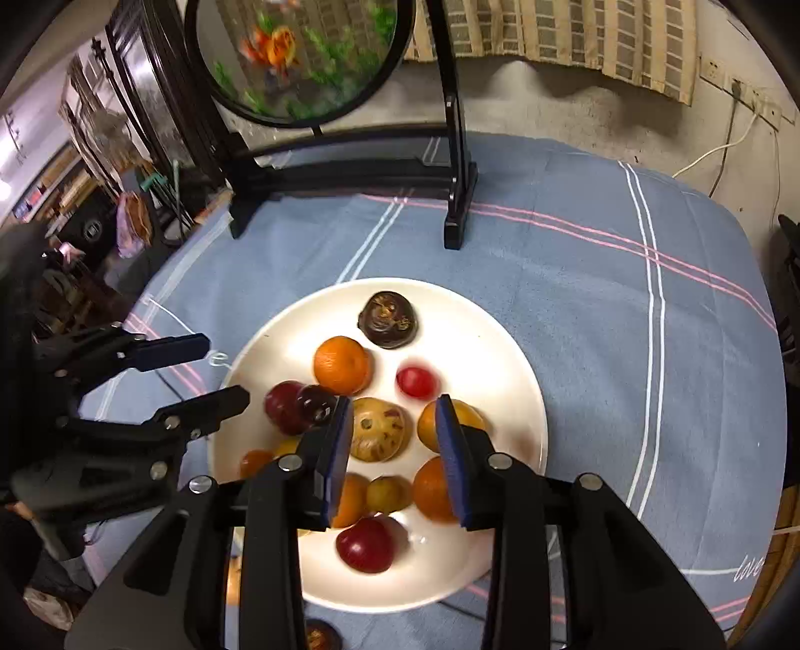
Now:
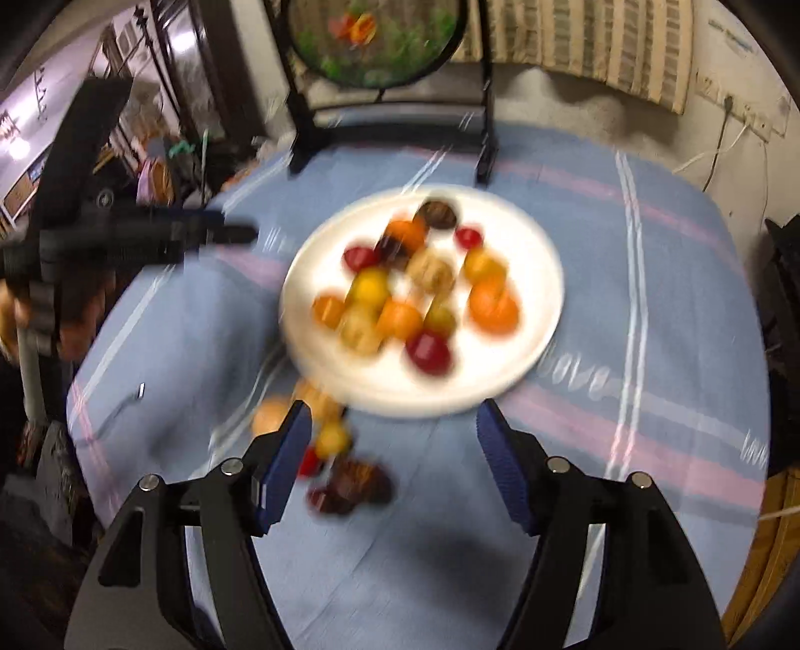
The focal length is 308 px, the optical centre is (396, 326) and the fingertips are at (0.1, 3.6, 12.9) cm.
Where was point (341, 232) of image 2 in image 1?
[274, 343]
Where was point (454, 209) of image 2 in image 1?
[409, 308]
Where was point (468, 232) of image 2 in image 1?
[412, 374]
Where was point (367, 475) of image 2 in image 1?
[318, 639]
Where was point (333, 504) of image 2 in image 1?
out of view
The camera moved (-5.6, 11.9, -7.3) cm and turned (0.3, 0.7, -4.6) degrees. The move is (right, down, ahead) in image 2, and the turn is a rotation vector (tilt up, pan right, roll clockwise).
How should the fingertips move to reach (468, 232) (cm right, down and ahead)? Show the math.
In image 1: (412, 374)
Lens distortion: small
With the camera's turn undone = (412, 374) rotated by (-0.3, -0.7, 4.6) degrees = (404, 377)
Shift in y = 377 - 232 = 145 px
Pixels from centre = 377 - 326 = 51 px
Depth = (focal length * move down - pixels from centre * move ahead) / shift = (308 * 11.9 - 51 * (-7.3)) / 145 = (3665.2 - (-372.3)) / 145 = 4037.5 / 145 = 27.8 cm
Right of the camera: about 6.9 cm
Down from the camera: about -9.0 cm
From the fingertips = (right, down, depth) - fingertips = (6.9, -9.0, 27.8) - (0.1, 3.6, 12.9) = (6.8, -12.6, 14.9) cm
Would the fingertips close on that exact spot? no
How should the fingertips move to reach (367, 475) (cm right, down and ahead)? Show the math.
In image 1: (318, 639)
Lens distortion: too large to triangulate
Depth: about 19.0 cm
Right of the camera: about -1.9 cm
Down from the camera: about 10.0 cm
From the fingertips = (right, down, depth) - fingertips = (-1.9, 10.0, 19.0) - (0.1, 3.6, 12.9) = (-2.0, 6.4, 6.1) cm
Would the fingertips close on that exact spot? no
